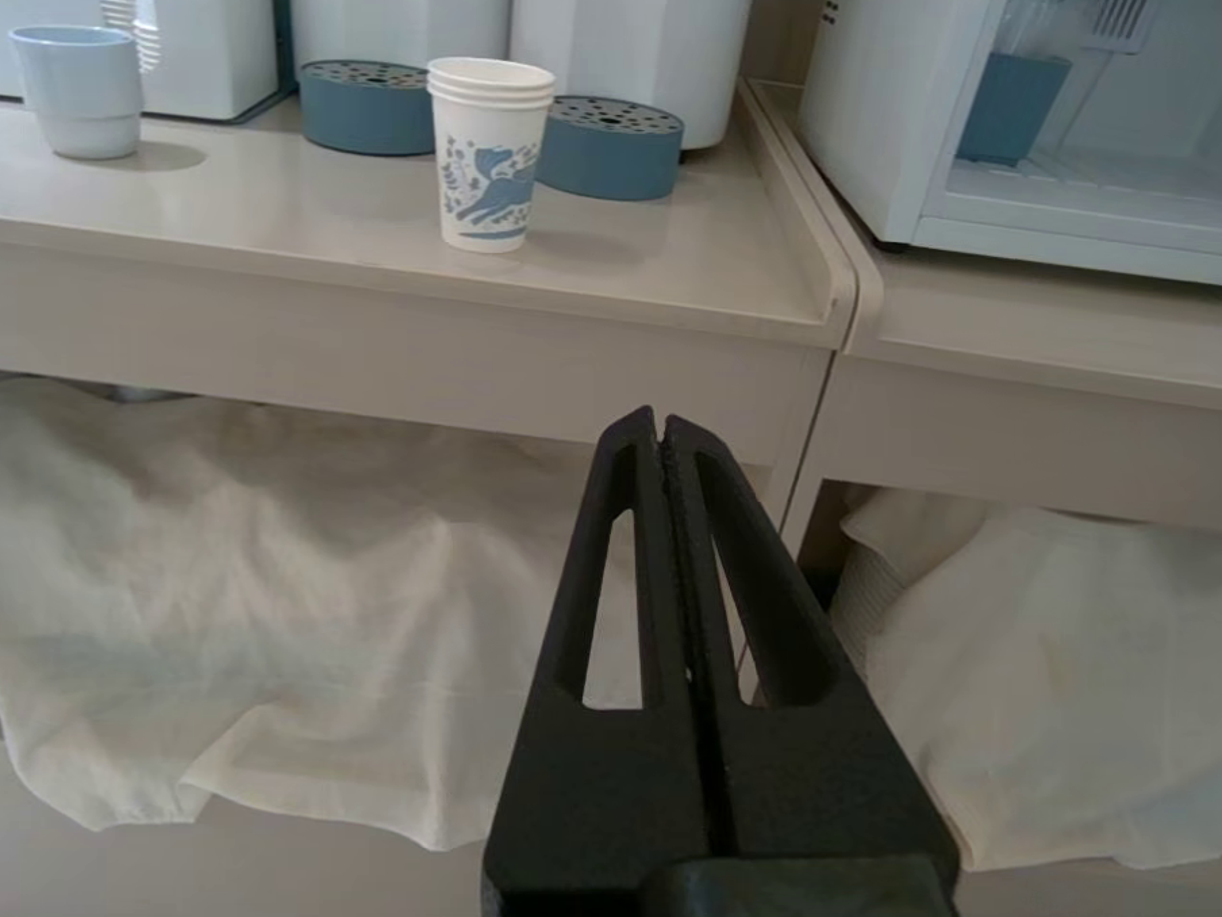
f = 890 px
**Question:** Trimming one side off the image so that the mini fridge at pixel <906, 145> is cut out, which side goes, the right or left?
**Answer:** right

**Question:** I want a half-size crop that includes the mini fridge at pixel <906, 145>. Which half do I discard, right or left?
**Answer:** left

